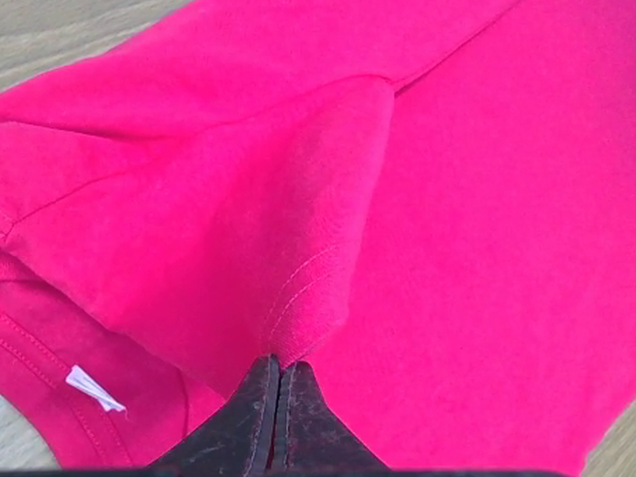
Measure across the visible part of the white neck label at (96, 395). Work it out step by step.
True size ≈ 2.5 cm
Edges: (70, 372), (113, 410)
Apparent size = √((113 - 70)² + (410 - 372)²) = 57 px
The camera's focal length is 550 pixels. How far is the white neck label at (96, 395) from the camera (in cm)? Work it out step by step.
Depth = focal length × true size / apparent size = 550 × 2.5 / 57 = 24.1 cm
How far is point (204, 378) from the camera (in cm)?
22.8
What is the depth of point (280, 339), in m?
0.162
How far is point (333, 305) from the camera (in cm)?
17.7
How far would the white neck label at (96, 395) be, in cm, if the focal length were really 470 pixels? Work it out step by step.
Depth = focal length × true size / apparent size = 470 × 2.5 / 57 = 20.6 cm
